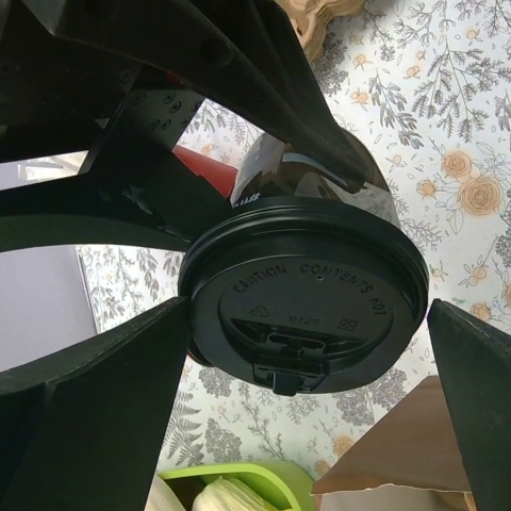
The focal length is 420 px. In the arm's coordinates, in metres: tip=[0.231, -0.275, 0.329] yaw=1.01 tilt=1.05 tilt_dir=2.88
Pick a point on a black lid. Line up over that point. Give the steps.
Black lid: pixel (307, 287)
Where the gripper would land: (310, 309)
Offset right in the image: about 0.009 m
Offset up in the image: about 0.007 m
Image right, in the arm's axes = (cos(yaw), sin(yaw)) = (cos(1.01), sin(1.01)) = (0.532, 0.847)
Image up, in the arm's axes = (-sin(yaw), cos(yaw)) = (-0.847, 0.532)
Move = offset right * image right + offset up * image up = 0.009 * (0.532, 0.847) + 0.007 * (-0.847, 0.532) = (-0.001, 0.011) m
New position = tip + move = (0.231, -0.275) + (-0.001, 0.011) = (0.230, -0.264) m
Distance to move = sqrt((-0.001)^2 + 0.011^2) = 0.011 m
Lined up already (within 0.02 m)? 0.011 < 0.02, so yes
